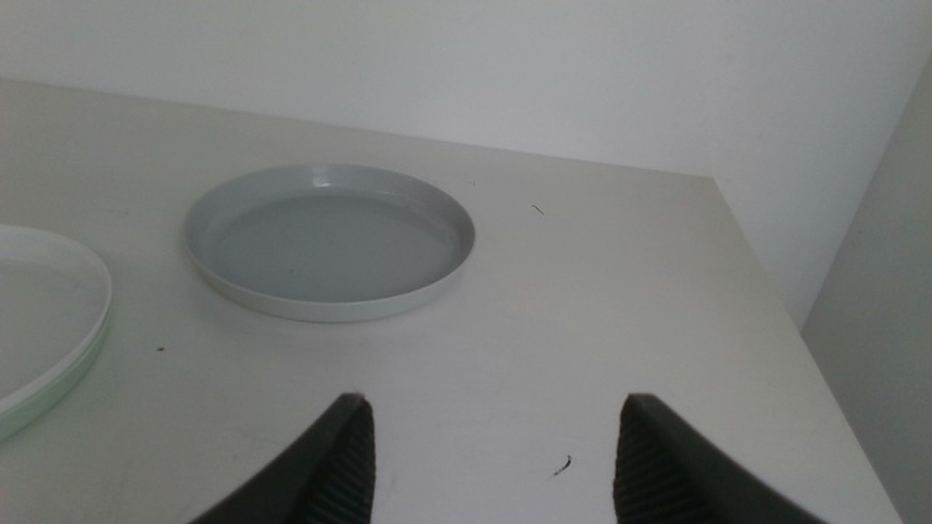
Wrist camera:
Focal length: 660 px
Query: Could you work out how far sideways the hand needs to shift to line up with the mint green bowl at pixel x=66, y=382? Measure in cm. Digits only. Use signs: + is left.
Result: +19.4
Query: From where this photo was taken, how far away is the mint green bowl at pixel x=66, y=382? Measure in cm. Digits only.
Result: 30.9
